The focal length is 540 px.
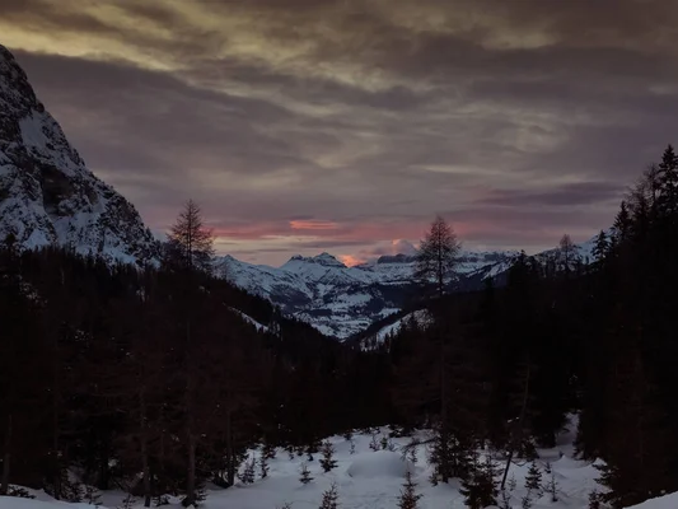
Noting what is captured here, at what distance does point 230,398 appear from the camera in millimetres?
25165

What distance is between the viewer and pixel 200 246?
22079mm

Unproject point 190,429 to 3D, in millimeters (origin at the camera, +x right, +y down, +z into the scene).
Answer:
(-6054, 7123, 21986)

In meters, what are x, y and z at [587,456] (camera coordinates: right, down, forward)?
(14.26, 11.60, 30.88)

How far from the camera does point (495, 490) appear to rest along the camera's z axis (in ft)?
76.5

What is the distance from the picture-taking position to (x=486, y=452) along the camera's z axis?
35541mm

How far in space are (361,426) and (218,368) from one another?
155 feet

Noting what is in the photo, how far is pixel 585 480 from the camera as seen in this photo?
2713 cm

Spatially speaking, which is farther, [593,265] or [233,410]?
[593,265]

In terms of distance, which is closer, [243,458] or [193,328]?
[193,328]

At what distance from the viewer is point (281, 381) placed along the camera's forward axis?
5842 cm

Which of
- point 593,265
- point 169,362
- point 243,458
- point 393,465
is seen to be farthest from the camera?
point 593,265

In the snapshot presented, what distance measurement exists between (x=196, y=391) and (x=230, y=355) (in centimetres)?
199

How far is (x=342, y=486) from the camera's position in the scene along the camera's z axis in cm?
2710

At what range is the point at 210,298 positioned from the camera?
72.7 feet

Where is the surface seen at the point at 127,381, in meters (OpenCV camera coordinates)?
(-8.87, 5.32, 22.71)

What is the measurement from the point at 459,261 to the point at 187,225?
13.9m

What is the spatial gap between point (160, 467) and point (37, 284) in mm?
12243

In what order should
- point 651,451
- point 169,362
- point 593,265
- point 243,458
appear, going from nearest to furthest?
1. point 651,451
2. point 169,362
3. point 243,458
4. point 593,265

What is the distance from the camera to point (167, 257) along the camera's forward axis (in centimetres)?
2159

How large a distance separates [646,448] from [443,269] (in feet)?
37.7

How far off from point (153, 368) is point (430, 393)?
537 inches
